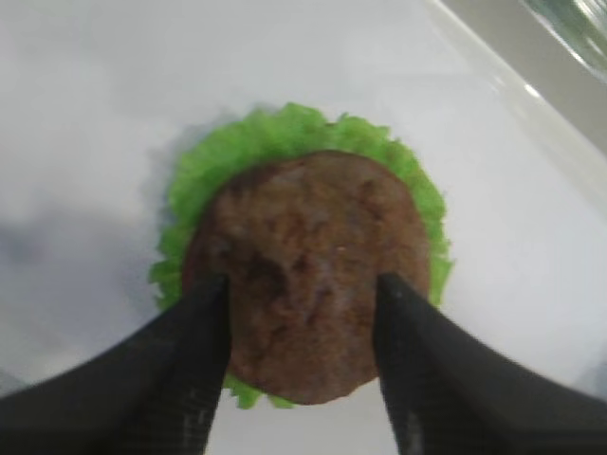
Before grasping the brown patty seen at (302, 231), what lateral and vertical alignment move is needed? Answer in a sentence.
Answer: Shift it 0.1 cm left and 0.5 cm up.
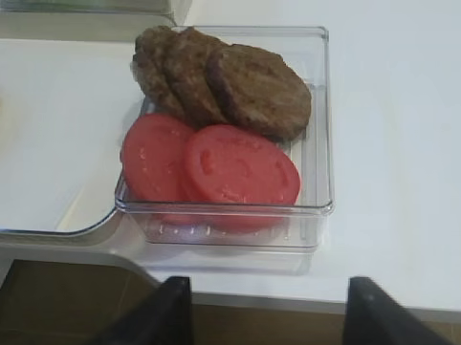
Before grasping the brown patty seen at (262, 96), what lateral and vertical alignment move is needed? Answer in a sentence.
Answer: Shift it 0.4 cm left and 2.2 cm up.
